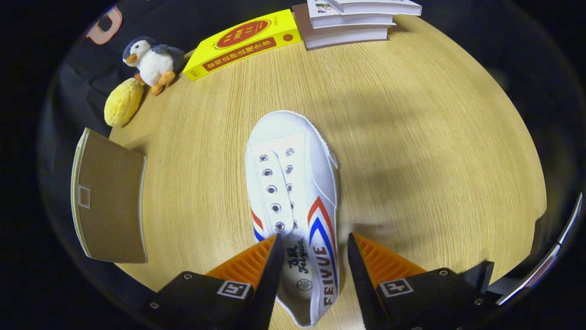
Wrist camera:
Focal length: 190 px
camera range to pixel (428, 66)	0.207 m.
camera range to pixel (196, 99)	0.321 m.
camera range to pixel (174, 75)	0.377 m.
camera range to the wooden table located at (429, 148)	0.171 m.
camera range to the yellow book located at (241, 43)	0.293 m.
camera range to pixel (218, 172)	0.240 m.
